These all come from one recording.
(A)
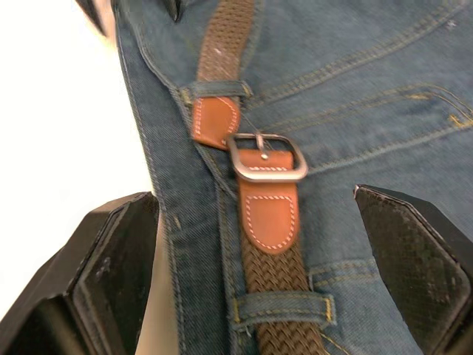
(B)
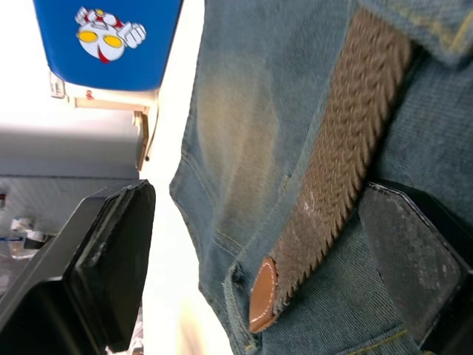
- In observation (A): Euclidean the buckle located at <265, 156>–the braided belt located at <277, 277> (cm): 5
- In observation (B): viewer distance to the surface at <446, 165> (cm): 8
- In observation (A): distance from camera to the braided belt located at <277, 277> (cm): 12
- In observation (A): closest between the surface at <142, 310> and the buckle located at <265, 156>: surface at <142, 310>
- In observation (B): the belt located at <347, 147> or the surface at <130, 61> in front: belt located at <347, 147>
